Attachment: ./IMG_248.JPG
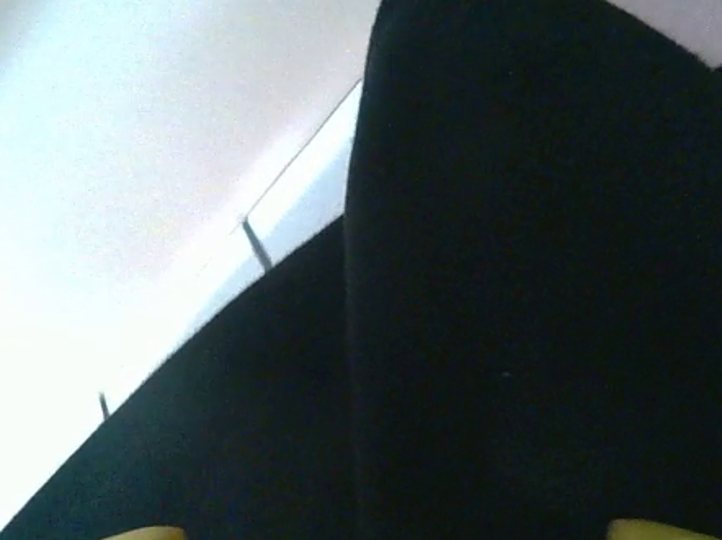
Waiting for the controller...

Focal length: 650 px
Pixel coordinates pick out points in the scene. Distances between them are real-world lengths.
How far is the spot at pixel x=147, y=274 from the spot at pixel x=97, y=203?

Approx. 36 millimetres

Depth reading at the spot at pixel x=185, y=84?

Approx. 195 millimetres

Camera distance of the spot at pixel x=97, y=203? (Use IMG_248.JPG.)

Approx. 207 millimetres

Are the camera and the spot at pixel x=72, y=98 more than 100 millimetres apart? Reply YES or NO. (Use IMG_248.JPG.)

YES

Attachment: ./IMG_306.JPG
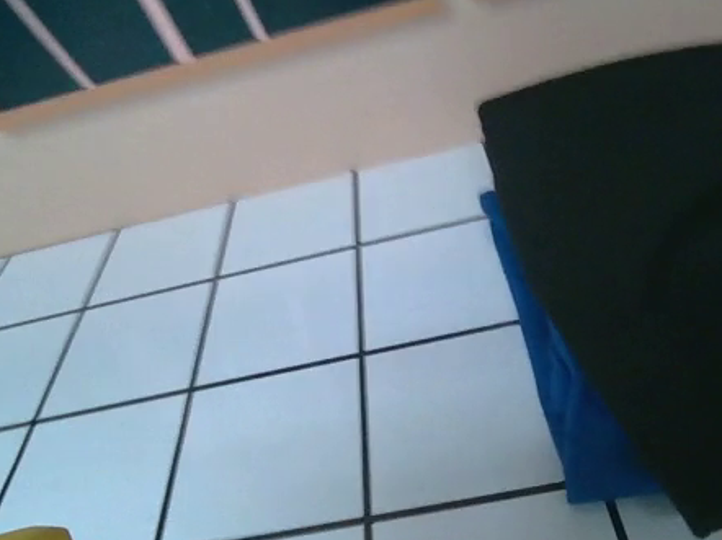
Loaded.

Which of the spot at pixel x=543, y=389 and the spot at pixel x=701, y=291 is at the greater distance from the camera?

The spot at pixel x=543, y=389

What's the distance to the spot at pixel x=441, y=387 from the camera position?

Approx. 317 millimetres

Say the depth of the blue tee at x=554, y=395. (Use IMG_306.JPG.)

Approx. 277 millimetres

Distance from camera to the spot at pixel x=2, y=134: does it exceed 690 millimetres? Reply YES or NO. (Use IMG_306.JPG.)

NO

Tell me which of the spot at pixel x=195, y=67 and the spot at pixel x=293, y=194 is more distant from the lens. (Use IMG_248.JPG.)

The spot at pixel x=293, y=194

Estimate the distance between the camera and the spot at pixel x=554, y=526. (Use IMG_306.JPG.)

Approx. 246 millimetres

